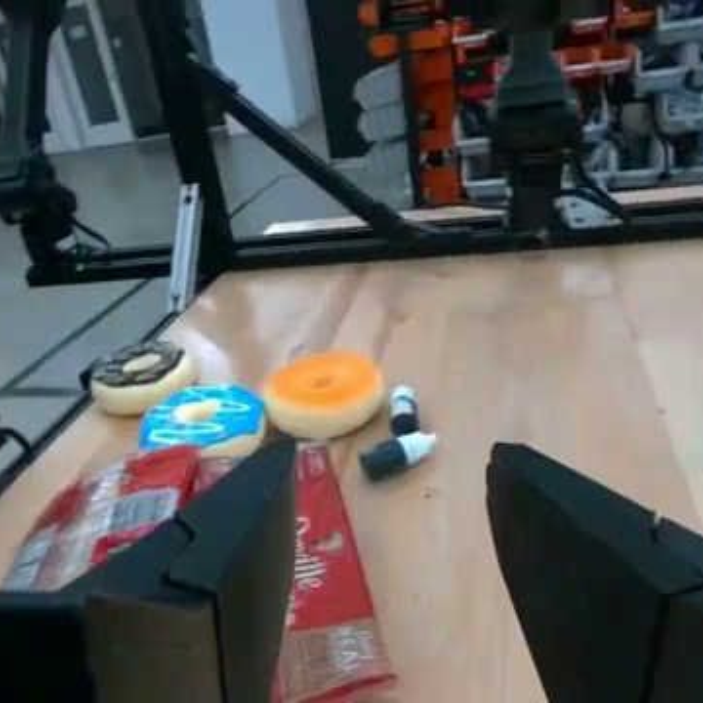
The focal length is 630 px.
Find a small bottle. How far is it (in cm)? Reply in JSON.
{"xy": [393, 455], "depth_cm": 36.7}
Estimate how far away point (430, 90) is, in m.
2.486
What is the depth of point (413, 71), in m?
2.480
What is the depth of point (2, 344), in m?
2.766
